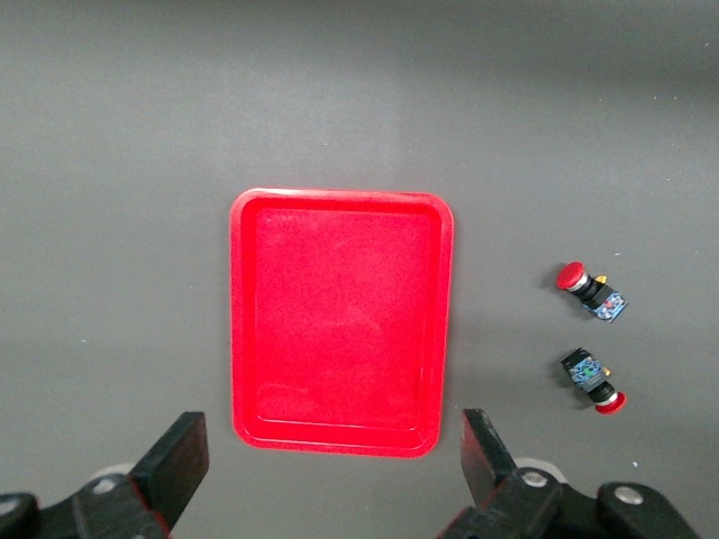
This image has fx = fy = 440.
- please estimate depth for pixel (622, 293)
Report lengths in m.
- I'd say 0.535 m.
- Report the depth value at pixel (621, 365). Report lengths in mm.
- Pixel (621, 365) sits about 548 mm away.
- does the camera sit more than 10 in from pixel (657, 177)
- yes
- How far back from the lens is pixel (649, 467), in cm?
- About 56.4 cm from the camera.
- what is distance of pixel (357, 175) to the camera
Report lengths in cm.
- About 53.2 cm.
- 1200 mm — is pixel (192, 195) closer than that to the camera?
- yes
